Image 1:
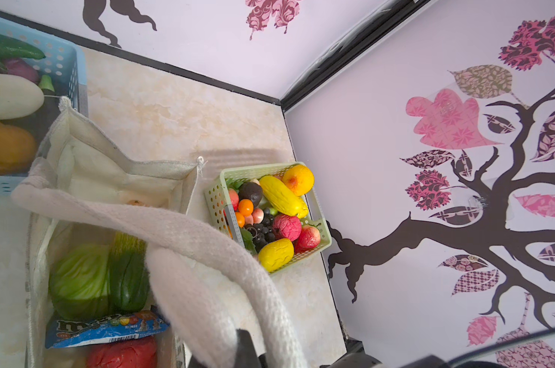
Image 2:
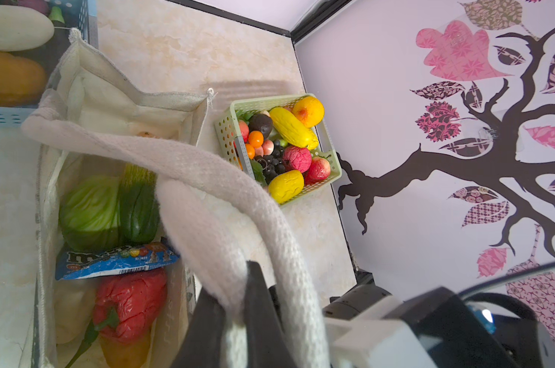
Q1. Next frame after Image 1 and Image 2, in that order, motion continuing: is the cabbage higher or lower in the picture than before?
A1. Higher

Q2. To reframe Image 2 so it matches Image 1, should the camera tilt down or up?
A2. Up

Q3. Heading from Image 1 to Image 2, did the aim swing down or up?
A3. Down

